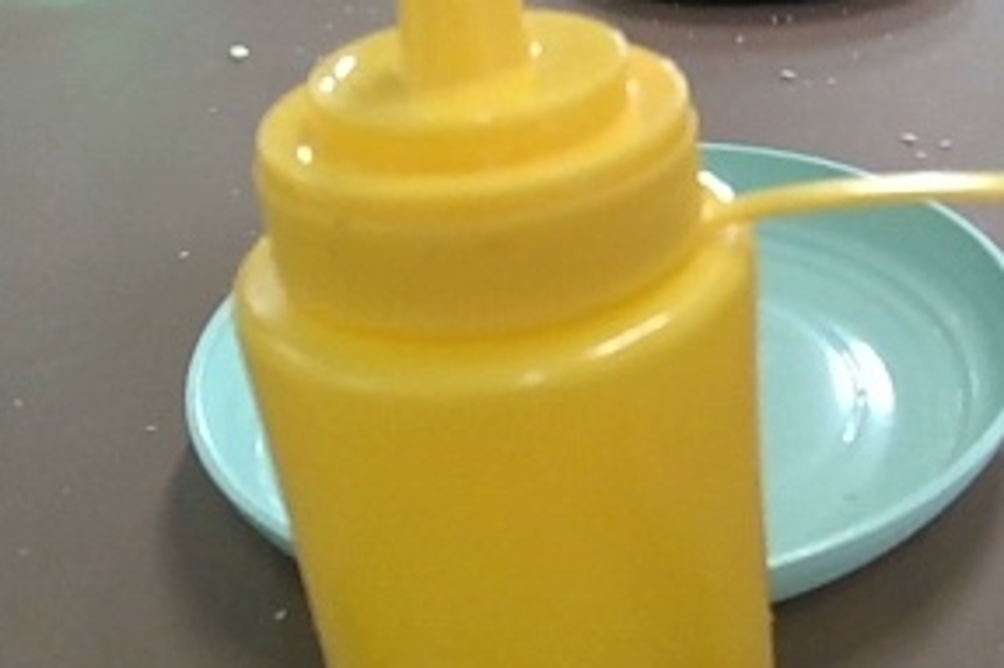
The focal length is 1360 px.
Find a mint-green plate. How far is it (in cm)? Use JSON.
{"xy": [897, 316], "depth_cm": 34.8}
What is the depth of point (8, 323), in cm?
38.8
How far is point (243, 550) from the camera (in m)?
0.296
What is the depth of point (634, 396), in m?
0.109
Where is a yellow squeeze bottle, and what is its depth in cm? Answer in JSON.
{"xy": [491, 295], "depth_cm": 10.4}
